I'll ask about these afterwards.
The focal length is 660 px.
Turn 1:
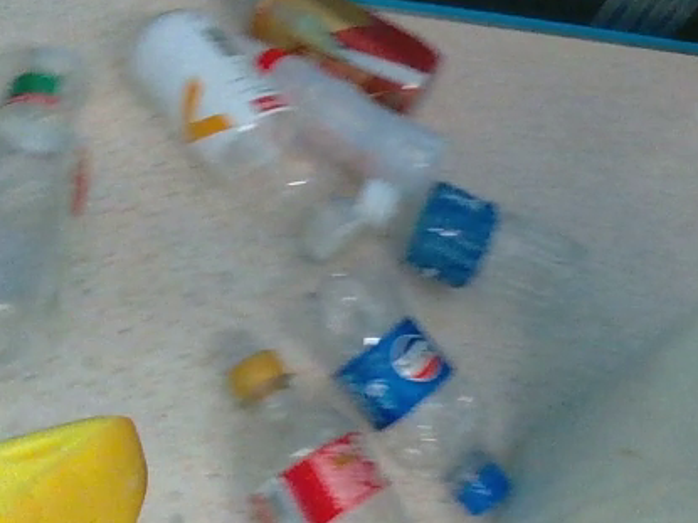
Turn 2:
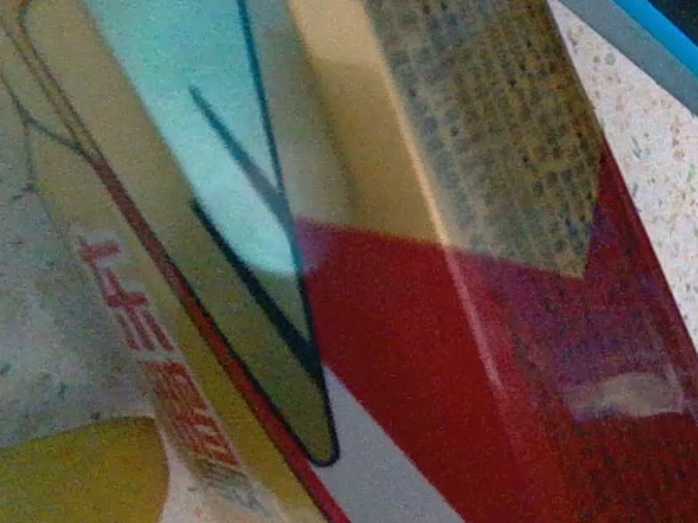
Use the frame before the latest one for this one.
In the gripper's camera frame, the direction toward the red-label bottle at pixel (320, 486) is down.
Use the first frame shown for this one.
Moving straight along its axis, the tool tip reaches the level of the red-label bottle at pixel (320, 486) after 14.3cm.
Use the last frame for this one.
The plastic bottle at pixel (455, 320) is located 4.0cm from the end effector's fingertips.
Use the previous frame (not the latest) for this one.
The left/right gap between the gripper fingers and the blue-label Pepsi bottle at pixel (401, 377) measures 2.5cm to the left.
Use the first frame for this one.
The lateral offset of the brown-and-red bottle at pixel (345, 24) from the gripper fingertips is 7.7cm to the left.
